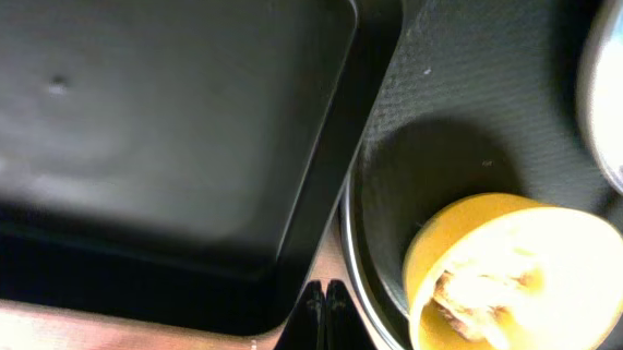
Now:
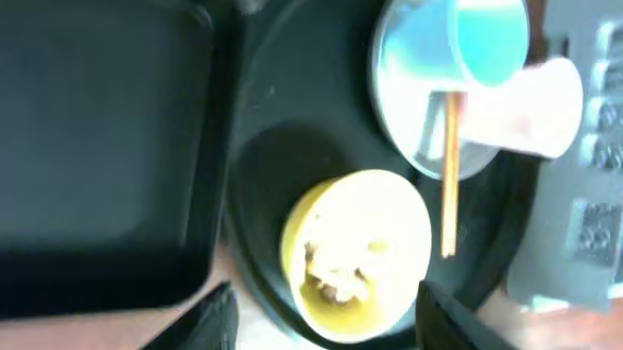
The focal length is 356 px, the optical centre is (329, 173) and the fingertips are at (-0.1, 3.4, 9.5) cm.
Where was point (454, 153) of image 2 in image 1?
out of view
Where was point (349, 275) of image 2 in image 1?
[487, 314]
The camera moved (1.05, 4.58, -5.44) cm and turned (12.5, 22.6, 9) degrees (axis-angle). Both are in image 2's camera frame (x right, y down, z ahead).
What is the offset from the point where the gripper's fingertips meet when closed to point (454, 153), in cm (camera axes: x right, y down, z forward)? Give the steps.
Match in image 1: out of view, so can't triangulate
Depth ≈ 32.2 cm
Right of the camera = (x − centre x) × depth / focal length = (454 − 329) × 32.2 / 356 = 11.3 cm
Down from the camera = (y − centre y) × depth / focal length = (153 − 173) × 32.2 / 356 = -1.8 cm
From the fingertips = (right, down, depth) − fingertips = (11.3, -1.8, 32.2) − (-0.1, 3.4, 9.5) = (11.4, -5.2, 22.7) cm
Would the fingertips close on that exact spot? no
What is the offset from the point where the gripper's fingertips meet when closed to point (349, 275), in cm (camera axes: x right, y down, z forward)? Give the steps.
Match in image 1: (487, 314)
Lens distortion: small
Corrected for the turn = (487, 314) rotated by (-12.5, -22.6, -9) degrees = (371, 376)
Disparity in y = 376 − 275 = 101 px
Pixels from centre = 376 − 173 = 203 px
Depth = (focal length × move down − pixels from centre × move ahead) / disparity = (356 × 4.58 − 203 × (-5.44)) / 101 = (1630.48 − (-1104.32)) / 101 = 2734.8 / 101 = 27.1 cm
Right of the camera = (x − centre x) × depth / focal length = (349 − 329) × 27.1 / 356 = 1.5 cm
Down from the camera = (y − centre y) × depth / focal length = (275 − 173) × 27.1 / 356 = 7.8 cm
From the fingertips = (right, down, depth) − fingertips = (1.5, 7.8, 27.1) − (-0.1, 3.4, 9.5) = (1.6, 4.4, 17.6) cm
Would the fingertips close on that exact spot? no
